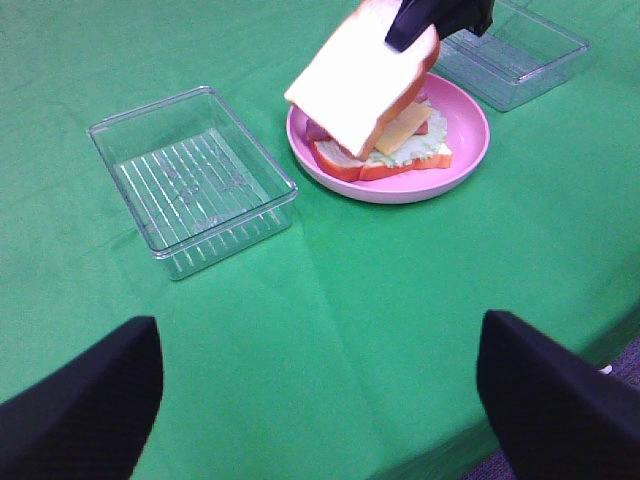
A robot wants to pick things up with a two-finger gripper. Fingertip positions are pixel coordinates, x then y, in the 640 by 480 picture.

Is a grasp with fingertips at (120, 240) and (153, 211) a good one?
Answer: Yes

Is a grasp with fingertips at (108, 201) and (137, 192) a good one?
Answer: Yes

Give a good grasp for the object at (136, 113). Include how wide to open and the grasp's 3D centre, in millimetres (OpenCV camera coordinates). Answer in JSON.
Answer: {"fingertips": [[224, 164], [249, 117]], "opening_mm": 78, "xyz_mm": [-85, -83, 524]}

